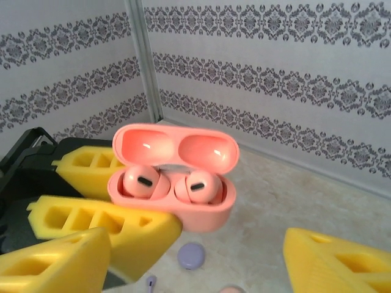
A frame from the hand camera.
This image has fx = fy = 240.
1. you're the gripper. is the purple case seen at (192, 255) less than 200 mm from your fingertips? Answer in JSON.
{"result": false}
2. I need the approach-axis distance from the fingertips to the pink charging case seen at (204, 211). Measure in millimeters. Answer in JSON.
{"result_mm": 17}
